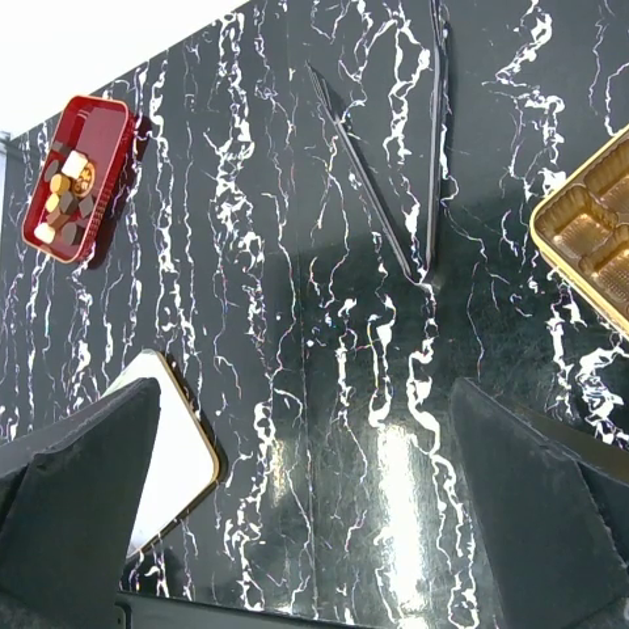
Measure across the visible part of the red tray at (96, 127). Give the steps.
Real size: about 24.3 cm
Edges: (49, 254), (107, 99)
Apparent size = sqrt((107 - 49)^2 + (254 - 99)^2) = 165 px
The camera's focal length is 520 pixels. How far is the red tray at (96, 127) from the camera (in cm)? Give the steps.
Distance = focal length * real size / apparent size = 520 * 24.3 / 165 = 76.6 cm
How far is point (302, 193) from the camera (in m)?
0.550
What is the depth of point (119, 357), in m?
0.661
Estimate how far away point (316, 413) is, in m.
0.501
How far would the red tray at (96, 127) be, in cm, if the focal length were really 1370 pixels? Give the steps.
Distance = focal length * real size / apparent size = 1370 * 24.3 / 165 = 201.8 cm
